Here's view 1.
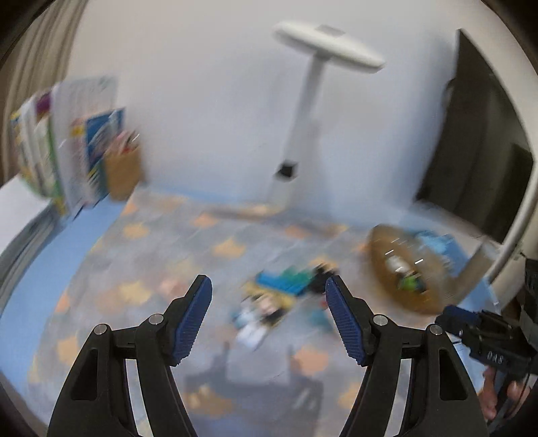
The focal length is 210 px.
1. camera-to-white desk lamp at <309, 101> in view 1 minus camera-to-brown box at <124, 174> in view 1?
-5.4 cm
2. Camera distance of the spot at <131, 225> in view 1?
34.5 cm
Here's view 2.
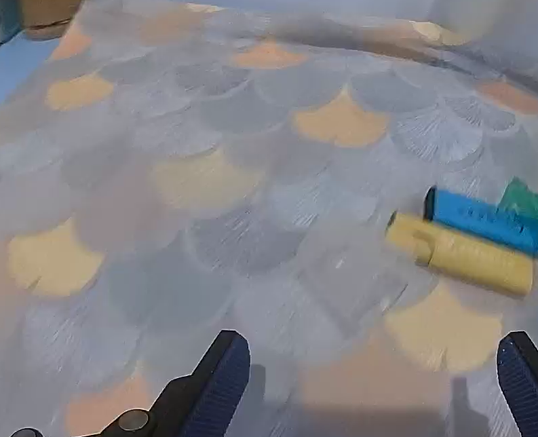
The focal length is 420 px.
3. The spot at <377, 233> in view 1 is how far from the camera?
40.9 cm
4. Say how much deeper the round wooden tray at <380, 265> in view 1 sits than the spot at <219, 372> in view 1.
12.4 cm
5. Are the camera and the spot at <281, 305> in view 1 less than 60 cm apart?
Yes
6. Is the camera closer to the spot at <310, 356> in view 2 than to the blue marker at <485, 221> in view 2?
Yes
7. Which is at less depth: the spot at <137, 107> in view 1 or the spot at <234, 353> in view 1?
The spot at <234, 353> in view 1
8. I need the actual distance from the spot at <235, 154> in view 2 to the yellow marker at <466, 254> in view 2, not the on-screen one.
13.5 cm
